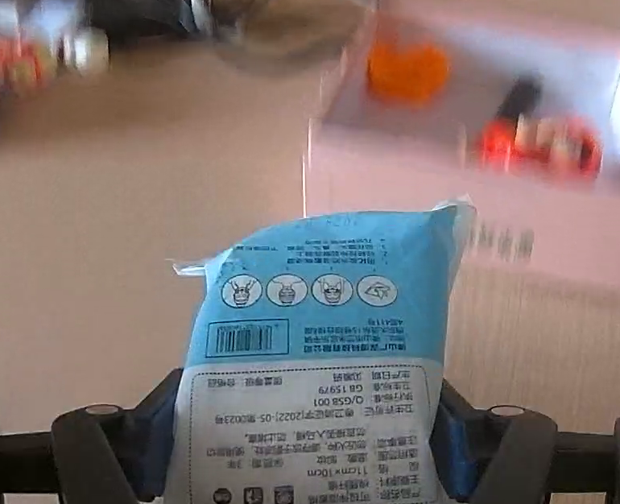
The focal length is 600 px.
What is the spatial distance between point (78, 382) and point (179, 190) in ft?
0.468

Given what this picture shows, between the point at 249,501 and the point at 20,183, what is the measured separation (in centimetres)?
34.3

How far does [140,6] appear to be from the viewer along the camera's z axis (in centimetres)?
48.1

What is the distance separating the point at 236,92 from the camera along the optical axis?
1.452 feet

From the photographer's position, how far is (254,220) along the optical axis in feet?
1.132

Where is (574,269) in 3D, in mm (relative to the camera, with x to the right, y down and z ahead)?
(141, 9, 299)

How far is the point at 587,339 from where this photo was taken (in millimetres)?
287

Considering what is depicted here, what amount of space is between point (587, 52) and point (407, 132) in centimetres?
15.6

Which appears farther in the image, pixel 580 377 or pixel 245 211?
pixel 245 211

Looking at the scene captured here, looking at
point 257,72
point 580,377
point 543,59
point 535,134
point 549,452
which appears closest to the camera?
point 549,452

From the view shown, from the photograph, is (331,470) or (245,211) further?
(245,211)

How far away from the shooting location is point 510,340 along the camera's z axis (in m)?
0.287

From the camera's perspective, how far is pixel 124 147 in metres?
0.395

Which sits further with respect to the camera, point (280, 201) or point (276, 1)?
point (276, 1)

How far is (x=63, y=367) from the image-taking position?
0.271m

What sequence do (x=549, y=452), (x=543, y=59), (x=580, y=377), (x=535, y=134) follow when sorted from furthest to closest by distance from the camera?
(x=543, y=59) > (x=535, y=134) > (x=580, y=377) > (x=549, y=452)

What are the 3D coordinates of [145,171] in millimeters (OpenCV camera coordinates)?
(-106, -52, 376)

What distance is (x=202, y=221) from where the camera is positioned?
1.131 ft

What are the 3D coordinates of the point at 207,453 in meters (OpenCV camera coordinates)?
(-0.017, 0.033, 0.094)

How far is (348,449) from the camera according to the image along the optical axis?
0.094 meters

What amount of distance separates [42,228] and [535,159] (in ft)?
0.955

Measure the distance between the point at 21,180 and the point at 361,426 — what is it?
34.7 centimetres

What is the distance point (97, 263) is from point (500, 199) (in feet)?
0.710
